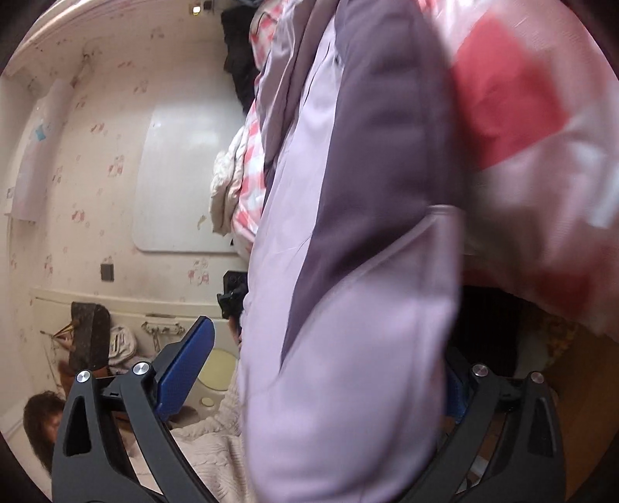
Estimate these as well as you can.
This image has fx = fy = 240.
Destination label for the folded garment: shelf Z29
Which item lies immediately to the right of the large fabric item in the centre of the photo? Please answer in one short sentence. A shiny red and white item resembling a plastic bag lies immediately to its right.
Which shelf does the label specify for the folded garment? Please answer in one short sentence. The label specifies shelf Z29.
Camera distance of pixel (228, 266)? Somewhere near 1.039 m.
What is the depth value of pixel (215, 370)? Roughly 1.015 m.
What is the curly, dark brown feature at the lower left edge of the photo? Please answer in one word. Hair
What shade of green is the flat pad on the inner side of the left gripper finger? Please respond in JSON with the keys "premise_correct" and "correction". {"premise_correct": false, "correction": "The pad is blue, not green."}
